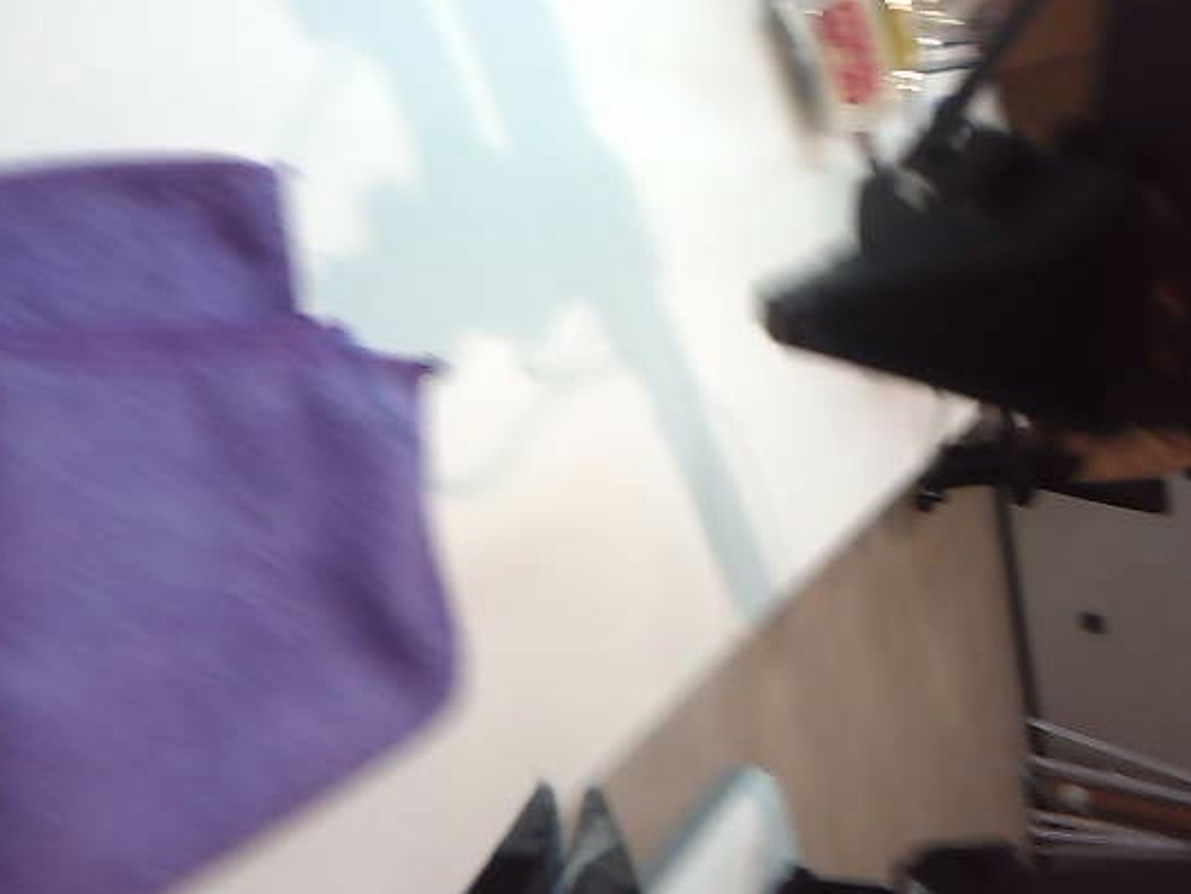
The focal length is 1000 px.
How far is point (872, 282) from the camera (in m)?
0.234
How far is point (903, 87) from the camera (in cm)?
72.6
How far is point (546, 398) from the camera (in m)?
0.422
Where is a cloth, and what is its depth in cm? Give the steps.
Position in the image: (160, 557)
Opposite edges: (197, 158), (197, 870)
Apparent size = 870 - 158 = 712 px
Actual size ≈ 17.5 cm
Distance from the camera = focal length × actual size / apparent size = 1000 × 17.5 / 712 = 24.6 cm
